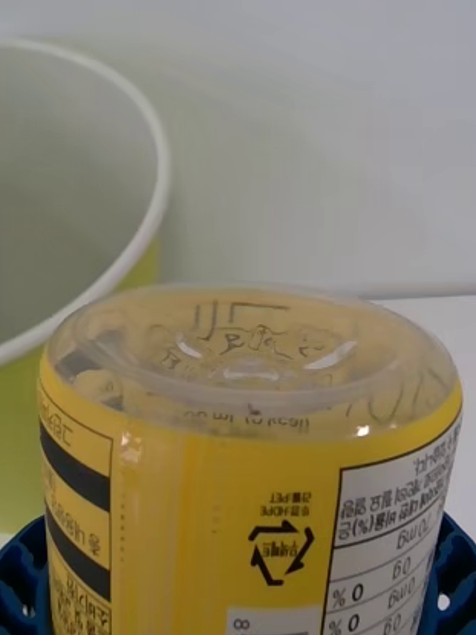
what is distance between point (461, 485) and point (377, 240)
Report lengths in inches. Roughly is fine. Around 7 inches
Please tell me the depth of point (377, 240) as seen from the camera. Report lengths in inches. Roughly is fine. Around 18 inches
dist point (459, 130) to point (210, 259), in inches? Roughly is fine. Around 8 inches
I need the actual distance from point (410, 132) to point (329, 153), not the on-screen one. Report lengths in inches. Roughly is fine. Around 2 inches
what depth is point (410, 132) at
Report lengths in inches. Roughly is fine. Around 15 inches
Report the depth value at point (210, 259). Report lengths in inches. Roughly is fine. Around 18 inches
Point (329, 153) is how far from the camera, in inches? Roughly is fine. Around 15 inches
Looking at this photo, what's the depth of point (459, 130), in inches? Roughly is fine. Around 15 inches
